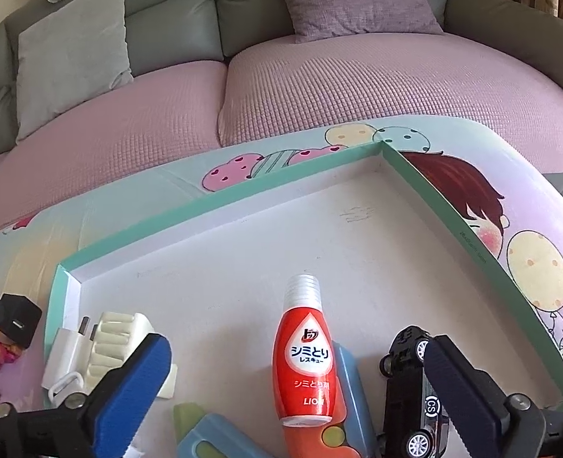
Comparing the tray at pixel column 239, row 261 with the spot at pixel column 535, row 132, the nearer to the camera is the tray at pixel column 239, row 261.
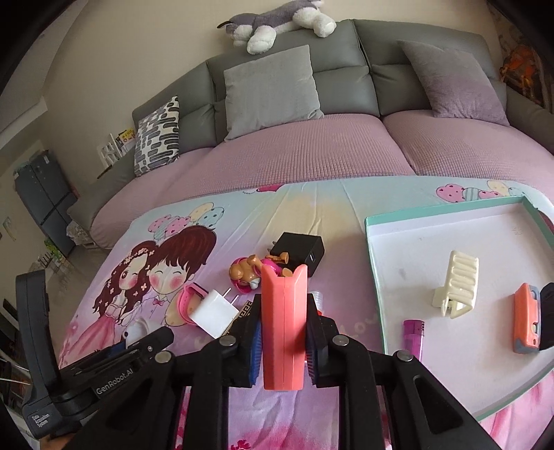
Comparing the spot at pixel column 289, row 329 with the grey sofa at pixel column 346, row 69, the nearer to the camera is the spot at pixel column 289, row 329.
